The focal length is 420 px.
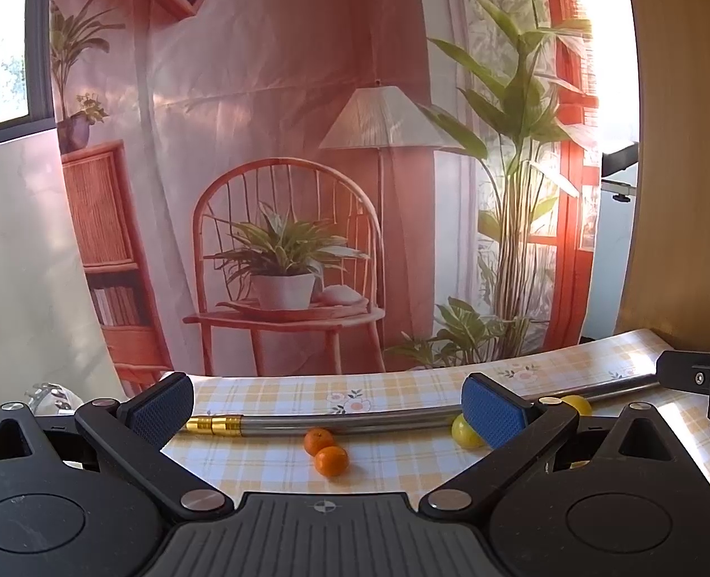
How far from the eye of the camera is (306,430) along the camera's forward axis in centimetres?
52.1

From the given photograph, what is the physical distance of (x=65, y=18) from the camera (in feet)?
2.119

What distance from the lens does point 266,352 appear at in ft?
3.206

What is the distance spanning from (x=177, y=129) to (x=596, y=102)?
0.891 m

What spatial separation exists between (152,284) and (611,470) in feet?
3.246

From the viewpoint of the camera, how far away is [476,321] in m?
0.936

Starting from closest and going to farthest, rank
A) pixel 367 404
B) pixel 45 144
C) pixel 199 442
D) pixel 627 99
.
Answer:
pixel 199 442 < pixel 367 404 < pixel 627 99 < pixel 45 144

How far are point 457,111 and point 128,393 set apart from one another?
3.610ft

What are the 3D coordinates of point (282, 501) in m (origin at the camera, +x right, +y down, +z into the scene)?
(-0.011, 0.034, 0.061)

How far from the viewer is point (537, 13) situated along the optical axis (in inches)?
26.05

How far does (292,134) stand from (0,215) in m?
0.874

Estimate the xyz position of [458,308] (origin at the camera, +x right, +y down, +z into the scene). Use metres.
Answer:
(0.234, 0.046, 0.929)

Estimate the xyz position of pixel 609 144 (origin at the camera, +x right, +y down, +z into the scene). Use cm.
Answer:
(61.5, -33.6, 82.8)

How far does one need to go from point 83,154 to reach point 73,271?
1.425ft

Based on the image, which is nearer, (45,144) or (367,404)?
(367,404)

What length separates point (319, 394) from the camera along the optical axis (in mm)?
618

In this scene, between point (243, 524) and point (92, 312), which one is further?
point (92, 312)

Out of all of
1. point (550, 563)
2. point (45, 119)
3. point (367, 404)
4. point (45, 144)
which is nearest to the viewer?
point (550, 563)

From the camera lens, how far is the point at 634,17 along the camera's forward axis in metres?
0.521

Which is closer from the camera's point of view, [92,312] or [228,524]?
[228,524]

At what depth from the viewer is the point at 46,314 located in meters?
1.018

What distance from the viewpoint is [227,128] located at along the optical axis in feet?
2.525
